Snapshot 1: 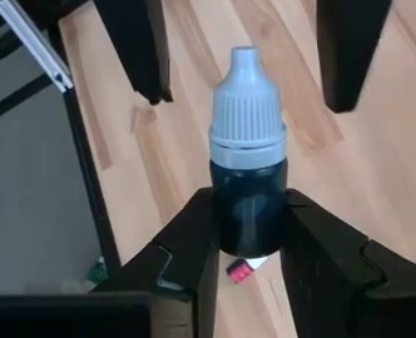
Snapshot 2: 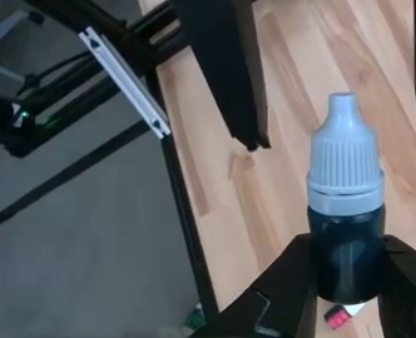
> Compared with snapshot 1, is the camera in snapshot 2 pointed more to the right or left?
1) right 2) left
2) left
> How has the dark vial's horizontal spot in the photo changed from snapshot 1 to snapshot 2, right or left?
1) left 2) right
2) right
